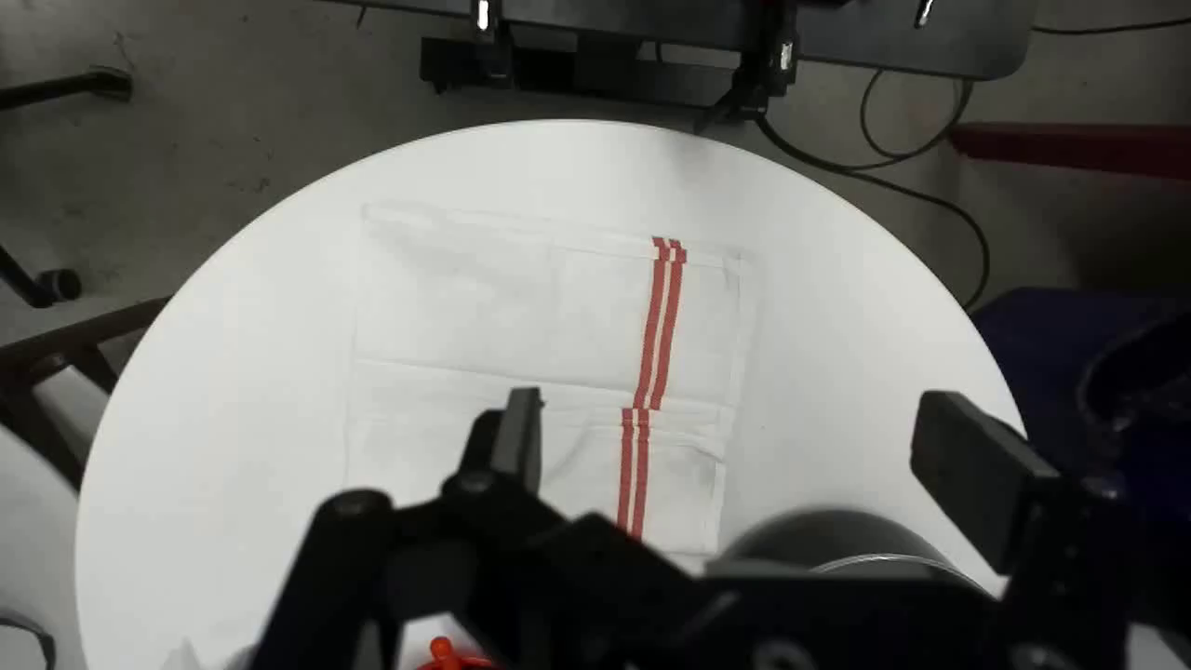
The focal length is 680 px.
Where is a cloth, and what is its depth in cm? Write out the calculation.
Pixel: (510, 301)
Endpoints: (354, 353), (735, 410)
Size in pixels = √((735 − 354)² + (410 − 353)²) = 385 px
Physical size ≈ 33.9 cm
Distance = focal length × physical size ÷ size in pixels = 680 × 33.9 ÷ 385 = 59.9 cm
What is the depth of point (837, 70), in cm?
125.1
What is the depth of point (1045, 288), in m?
1.282
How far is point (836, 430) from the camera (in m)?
0.623
